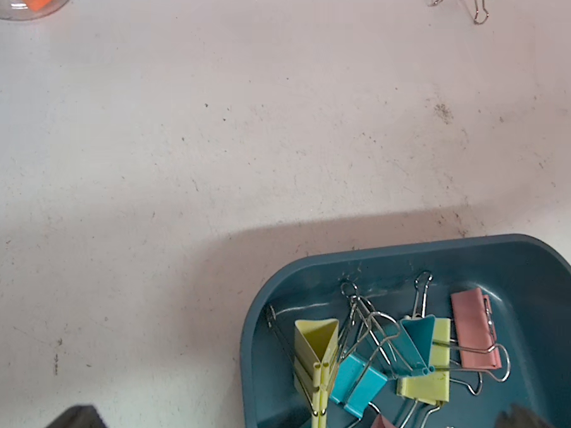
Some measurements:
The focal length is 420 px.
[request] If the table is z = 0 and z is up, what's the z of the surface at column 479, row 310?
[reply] 0.03 m
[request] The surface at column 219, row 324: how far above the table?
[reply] 0.00 m
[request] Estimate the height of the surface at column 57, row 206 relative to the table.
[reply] 0.00 m
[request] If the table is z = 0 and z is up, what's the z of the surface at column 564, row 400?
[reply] 0.02 m
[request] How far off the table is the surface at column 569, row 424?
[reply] 0.02 m
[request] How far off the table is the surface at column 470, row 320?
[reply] 0.02 m
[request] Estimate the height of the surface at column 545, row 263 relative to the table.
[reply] 0.06 m
